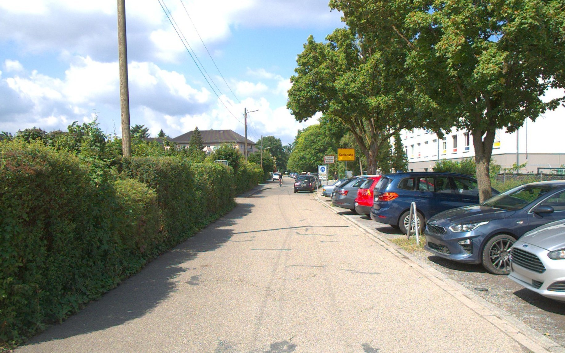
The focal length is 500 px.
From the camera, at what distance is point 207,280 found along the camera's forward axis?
288 inches

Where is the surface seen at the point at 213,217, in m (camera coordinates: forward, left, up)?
(16.78, 2.31, -1.31)

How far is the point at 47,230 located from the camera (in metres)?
5.20

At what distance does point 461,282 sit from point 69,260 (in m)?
5.31

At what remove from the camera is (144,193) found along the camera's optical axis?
8386mm

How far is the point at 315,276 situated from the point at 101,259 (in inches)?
122

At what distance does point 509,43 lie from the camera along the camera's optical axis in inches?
375

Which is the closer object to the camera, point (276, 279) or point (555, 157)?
point (276, 279)

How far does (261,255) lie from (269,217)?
9029 millimetres

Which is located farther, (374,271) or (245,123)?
(245,123)

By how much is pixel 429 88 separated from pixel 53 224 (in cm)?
826

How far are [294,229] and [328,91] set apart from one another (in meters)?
10.8

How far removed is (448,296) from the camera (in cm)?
635

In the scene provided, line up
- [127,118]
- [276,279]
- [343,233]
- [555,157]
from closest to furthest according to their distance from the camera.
1. [276,279]
2. [127,118]
3. [343,233]
4. [555,157]

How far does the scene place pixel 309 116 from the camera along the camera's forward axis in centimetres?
2559

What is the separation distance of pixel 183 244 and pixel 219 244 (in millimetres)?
779

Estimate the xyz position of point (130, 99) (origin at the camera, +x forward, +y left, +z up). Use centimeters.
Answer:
(1082, 331, 159)

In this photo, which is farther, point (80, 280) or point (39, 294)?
point (80, 280)

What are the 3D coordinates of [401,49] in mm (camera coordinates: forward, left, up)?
(10768, -2597, 2645)

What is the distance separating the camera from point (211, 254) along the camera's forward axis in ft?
31.6

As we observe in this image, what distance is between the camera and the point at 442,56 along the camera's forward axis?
9.20 m

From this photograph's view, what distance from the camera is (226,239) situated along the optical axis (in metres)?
12.1

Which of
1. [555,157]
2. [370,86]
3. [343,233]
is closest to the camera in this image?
[343,233]
